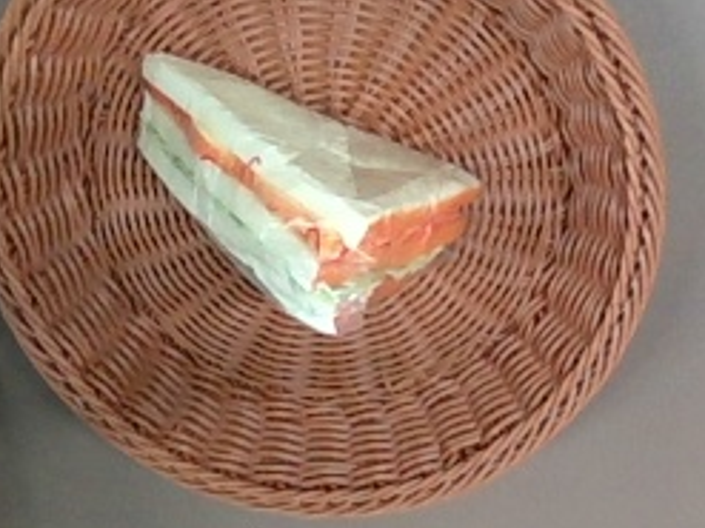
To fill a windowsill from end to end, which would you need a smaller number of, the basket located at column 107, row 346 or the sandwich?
The basket.
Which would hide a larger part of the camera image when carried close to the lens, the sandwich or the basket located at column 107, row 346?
The basket.
